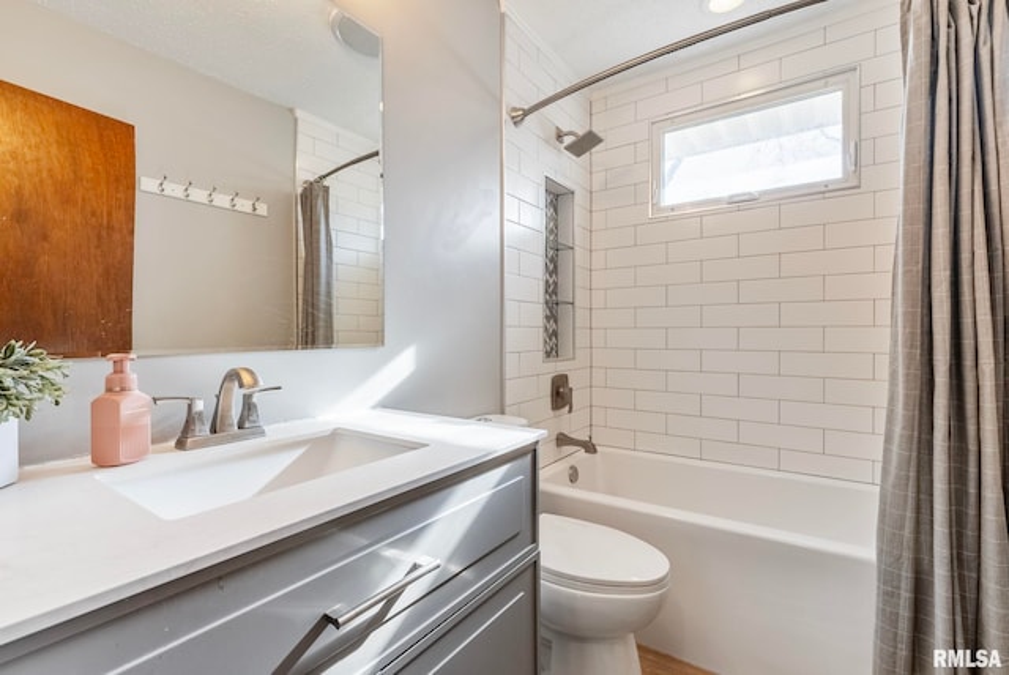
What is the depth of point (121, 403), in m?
0.819
